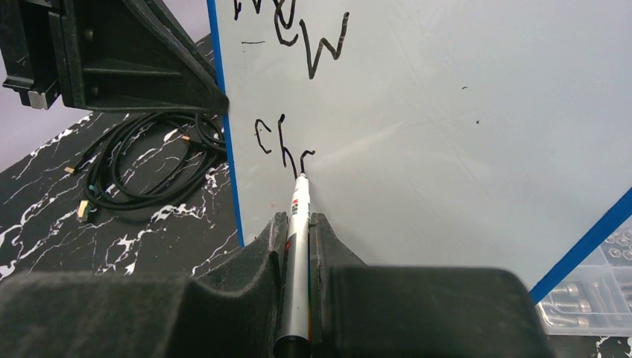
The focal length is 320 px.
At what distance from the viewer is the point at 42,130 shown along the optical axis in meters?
0.48

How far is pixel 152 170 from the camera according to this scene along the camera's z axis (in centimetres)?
41.8

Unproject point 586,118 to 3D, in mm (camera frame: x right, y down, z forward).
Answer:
(90, -21, 107)

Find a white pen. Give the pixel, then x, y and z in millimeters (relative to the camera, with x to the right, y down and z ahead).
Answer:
(300, 195), at (-8, 7, 165)

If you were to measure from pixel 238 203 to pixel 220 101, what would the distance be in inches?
3.60

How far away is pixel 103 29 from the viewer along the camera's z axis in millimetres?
158

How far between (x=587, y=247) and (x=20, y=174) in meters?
0.60

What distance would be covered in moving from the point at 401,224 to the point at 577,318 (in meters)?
0.19

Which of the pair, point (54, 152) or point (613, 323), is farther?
point (54, 152)

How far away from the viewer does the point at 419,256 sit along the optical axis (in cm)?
18.1

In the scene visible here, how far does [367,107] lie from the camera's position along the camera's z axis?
0.15m

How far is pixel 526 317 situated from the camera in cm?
3.2

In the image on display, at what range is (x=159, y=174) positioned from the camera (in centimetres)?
41.3

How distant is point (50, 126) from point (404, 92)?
56.5 centimetres

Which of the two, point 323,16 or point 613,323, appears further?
point 613,323

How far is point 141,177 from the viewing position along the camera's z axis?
1.356 ft

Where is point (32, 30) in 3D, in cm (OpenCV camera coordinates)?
(-12.5, -6.7, 14.1)
